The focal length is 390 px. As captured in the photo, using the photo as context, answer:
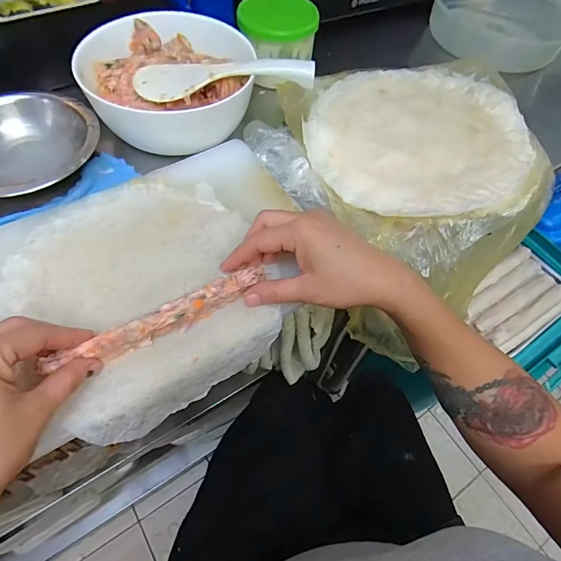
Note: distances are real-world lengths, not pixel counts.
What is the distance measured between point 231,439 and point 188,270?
356mm

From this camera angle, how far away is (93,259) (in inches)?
13.47

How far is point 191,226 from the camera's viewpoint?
14.58 inches

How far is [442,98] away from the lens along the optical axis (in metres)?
0.480

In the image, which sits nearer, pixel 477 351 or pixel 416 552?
pixel 416 552

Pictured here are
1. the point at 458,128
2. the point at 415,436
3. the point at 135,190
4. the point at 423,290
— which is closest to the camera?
the point at 423,290

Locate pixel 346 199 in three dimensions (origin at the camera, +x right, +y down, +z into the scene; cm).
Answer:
(6.8, -8.3, 39.6)

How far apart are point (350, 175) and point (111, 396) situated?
0.304m

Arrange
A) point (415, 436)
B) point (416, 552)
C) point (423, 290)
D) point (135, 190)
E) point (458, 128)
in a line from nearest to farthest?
point (416, 552) < point (423, 290) < point (135, 190) < point (458, 128) < point (415, 436)

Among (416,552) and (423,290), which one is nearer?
(416,552)

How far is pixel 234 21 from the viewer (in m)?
0.482

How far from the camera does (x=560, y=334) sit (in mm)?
665

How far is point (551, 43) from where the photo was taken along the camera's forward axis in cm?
57.5

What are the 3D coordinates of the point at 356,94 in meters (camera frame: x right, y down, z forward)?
(0.093, -0.228, 0.474)

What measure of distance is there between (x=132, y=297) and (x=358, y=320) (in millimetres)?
240

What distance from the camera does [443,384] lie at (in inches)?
12.78

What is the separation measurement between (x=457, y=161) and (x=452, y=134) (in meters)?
0.046

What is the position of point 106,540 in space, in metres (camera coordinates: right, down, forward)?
(-0.424, 0.633, 0.939)

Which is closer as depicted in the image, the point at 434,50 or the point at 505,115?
the point at 505,115

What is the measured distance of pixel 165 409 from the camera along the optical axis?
0.307 m

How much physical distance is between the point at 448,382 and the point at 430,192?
7.55 inches

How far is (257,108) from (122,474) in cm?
82.4

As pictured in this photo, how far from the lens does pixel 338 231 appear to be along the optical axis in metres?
0.301
